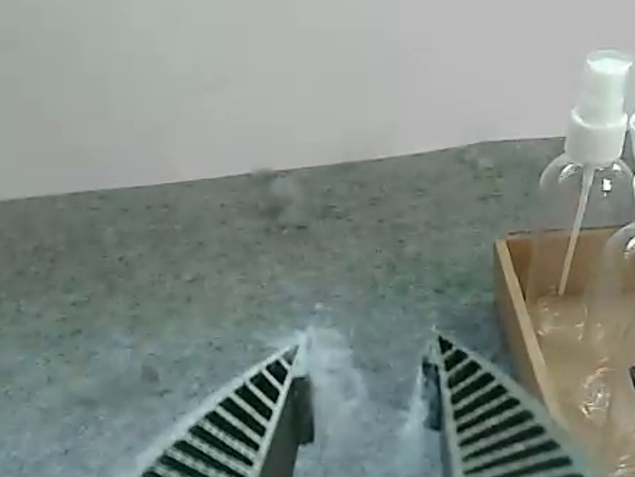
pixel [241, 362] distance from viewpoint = 335 millimetres
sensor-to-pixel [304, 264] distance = 393 millimetres
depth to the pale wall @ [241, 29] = 428 millimetres
